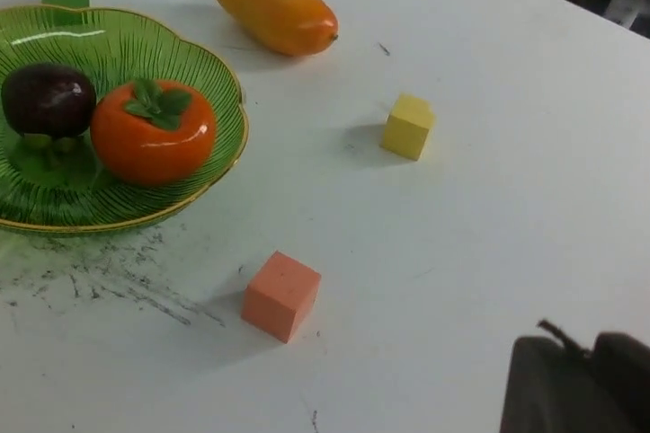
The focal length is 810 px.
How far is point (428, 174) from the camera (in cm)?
68.7
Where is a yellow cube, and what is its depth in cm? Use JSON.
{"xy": [409, 126], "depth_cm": 66.3}
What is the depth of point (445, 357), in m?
0.55
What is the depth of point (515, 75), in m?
0.83
